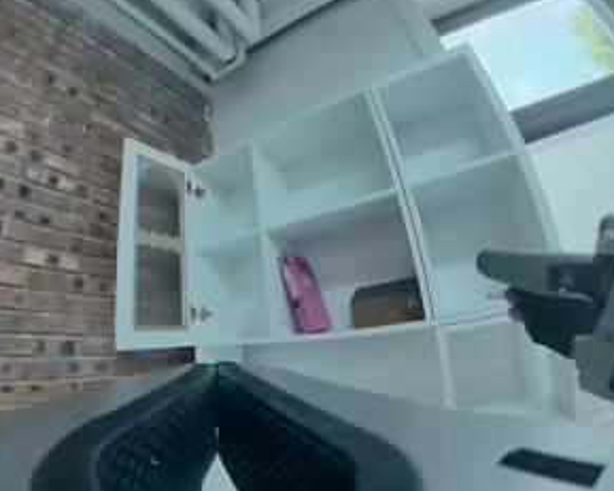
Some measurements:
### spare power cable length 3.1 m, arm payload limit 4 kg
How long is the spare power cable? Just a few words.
3.1 m

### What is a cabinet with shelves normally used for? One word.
Storage

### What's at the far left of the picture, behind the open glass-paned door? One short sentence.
It's a brick wall.

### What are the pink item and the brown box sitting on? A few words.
A white cabinet shelf

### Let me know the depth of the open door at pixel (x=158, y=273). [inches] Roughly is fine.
about 35 in

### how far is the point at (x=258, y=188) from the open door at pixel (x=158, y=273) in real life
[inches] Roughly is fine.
about 16 in

